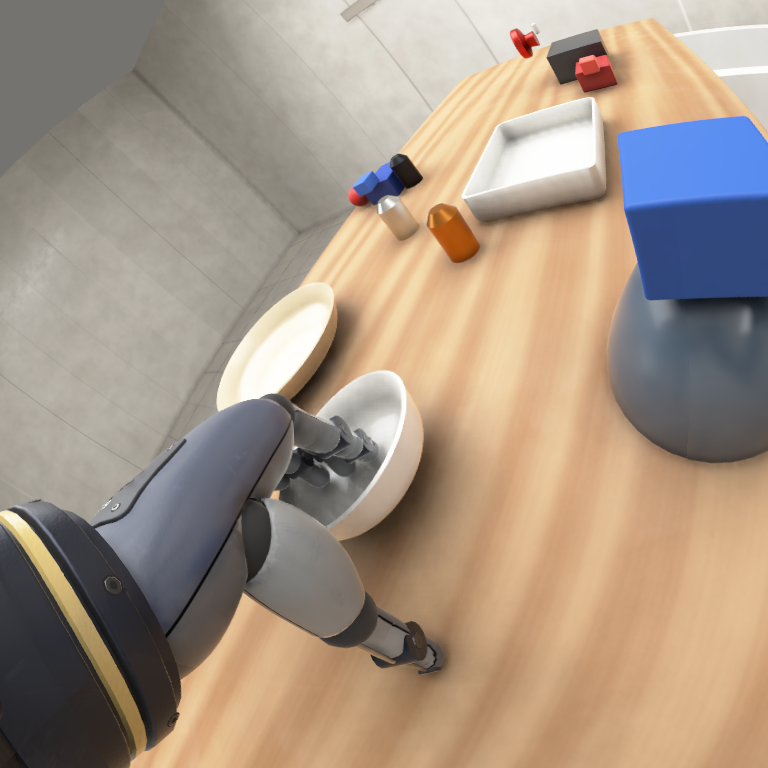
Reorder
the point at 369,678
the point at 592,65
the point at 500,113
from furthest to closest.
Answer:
the point at 500,113 > the point at 592,65 > the point at 369,678

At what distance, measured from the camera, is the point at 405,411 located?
0.562ft

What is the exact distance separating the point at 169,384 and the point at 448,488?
3472 mm

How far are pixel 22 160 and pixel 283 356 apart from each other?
378.7 cm

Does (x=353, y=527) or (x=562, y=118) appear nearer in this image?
(x=353, y=527)

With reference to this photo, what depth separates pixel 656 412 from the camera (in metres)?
0.126

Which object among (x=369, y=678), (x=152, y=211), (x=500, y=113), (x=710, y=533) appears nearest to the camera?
(x=710, y=533)

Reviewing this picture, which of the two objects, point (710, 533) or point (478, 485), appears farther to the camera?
point (478, 485)

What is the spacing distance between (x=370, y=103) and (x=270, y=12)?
1065mm

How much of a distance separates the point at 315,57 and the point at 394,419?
9.948 ft

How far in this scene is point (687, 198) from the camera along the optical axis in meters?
0.071

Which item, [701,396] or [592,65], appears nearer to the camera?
[701,396]

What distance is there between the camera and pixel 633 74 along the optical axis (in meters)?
0.322

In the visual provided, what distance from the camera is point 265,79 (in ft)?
7.655

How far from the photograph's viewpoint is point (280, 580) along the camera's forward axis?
0.284 feet

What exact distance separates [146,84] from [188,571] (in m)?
4.541

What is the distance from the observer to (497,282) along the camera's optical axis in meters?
0.257

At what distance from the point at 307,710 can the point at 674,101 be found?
58.3cm

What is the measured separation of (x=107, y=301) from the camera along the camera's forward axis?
2.636m

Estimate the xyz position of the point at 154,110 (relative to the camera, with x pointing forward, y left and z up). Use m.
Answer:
(2.669, 2.241, 2.671)

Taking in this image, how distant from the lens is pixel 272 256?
3798 mm

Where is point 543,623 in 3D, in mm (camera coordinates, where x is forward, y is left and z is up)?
(124, -63, -94)

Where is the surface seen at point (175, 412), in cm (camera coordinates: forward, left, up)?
(312.1, 185.7, -25.4)
